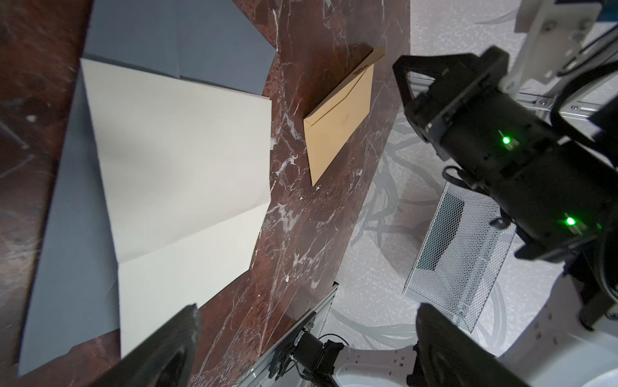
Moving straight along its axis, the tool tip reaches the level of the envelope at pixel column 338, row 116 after 11.2 inches.
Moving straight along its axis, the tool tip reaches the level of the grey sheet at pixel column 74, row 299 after 0.8 inches.
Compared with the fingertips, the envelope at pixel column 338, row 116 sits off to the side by 1.9 inches right.
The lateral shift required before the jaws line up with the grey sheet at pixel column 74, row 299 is 5.1 inches left.
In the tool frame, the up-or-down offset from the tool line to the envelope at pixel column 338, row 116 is 1.4 inches up.
